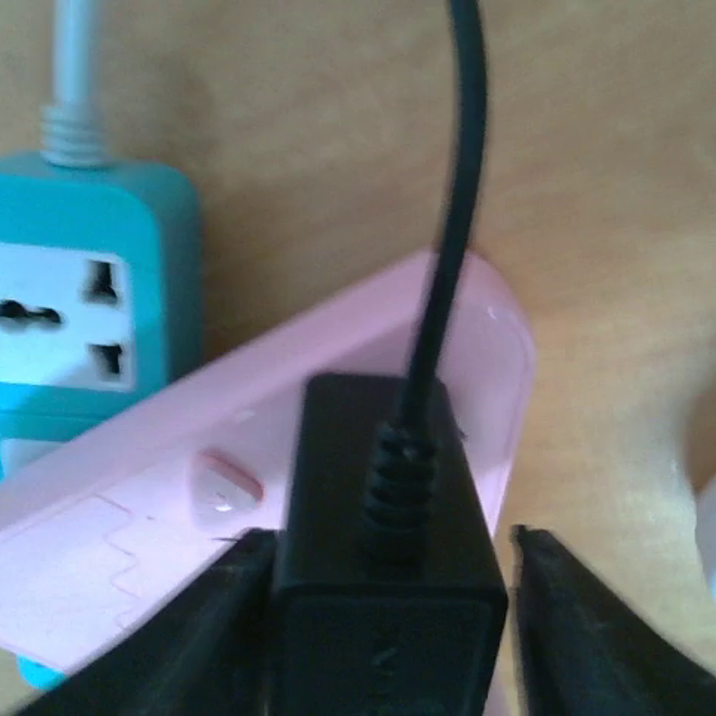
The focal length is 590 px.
If the black plug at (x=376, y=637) is struck on the side facing toward the pink power strip, which way does it get knocked from the camera's view, left or right? Format: JSON -> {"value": "right"}
With only rightward moves allowed in the camera's view, which of the black plug or the pink power strip should be moved to close the gap between them? Format: JSON -> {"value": "the pink power strip"}
In 'the pink power strip is ___ the camera than the black plug', which phrase, farther from or closer to, would make the sentence wrong? Format: JSON -> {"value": "closer to"}
With one ping from a sonar on the camera, would it pick up the echo off the black plug before the one off the pink power strip? Format: JSON -> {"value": "yes"}
